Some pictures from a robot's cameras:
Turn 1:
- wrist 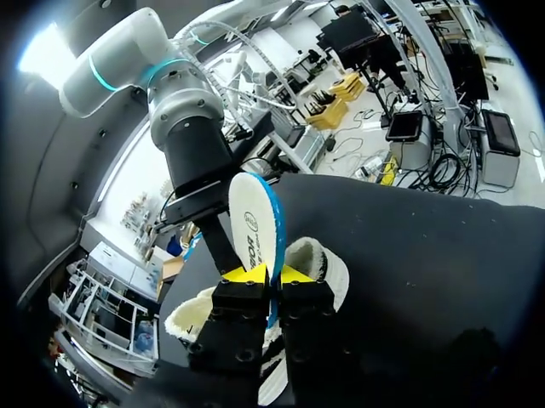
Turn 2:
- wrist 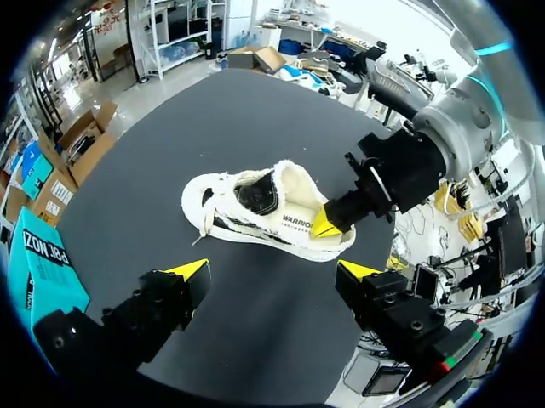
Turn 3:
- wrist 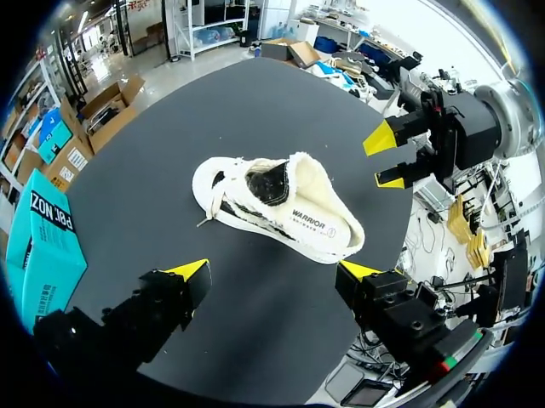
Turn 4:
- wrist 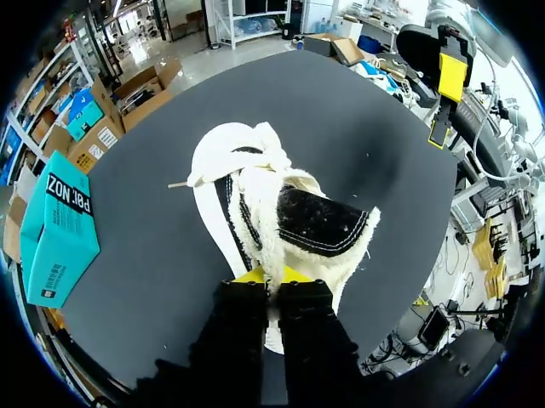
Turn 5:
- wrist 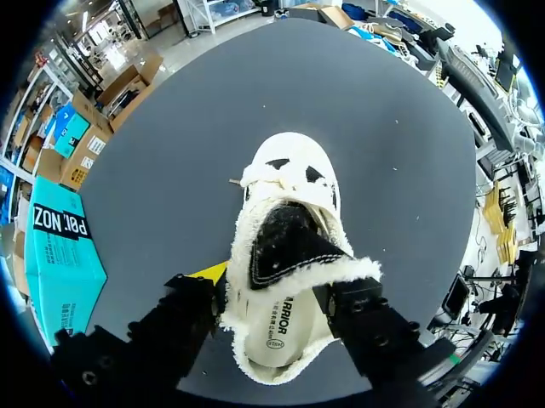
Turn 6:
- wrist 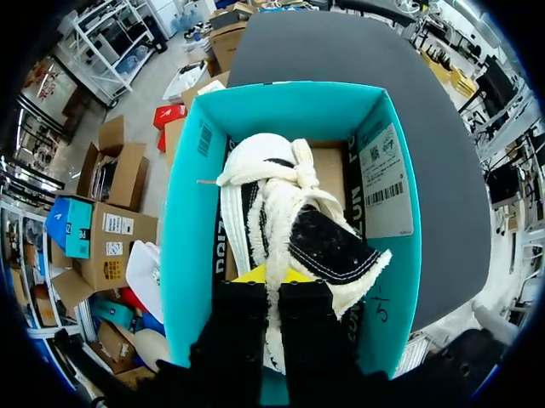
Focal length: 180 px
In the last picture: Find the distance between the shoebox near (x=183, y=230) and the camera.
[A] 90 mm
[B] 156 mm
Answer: B
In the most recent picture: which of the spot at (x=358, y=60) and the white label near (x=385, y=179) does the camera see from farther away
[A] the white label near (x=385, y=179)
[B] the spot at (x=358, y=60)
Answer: B
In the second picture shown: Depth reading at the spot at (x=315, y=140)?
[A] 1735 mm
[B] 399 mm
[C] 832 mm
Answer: B
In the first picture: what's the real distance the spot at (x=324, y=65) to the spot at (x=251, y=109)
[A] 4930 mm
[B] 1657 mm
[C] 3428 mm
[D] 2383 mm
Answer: A
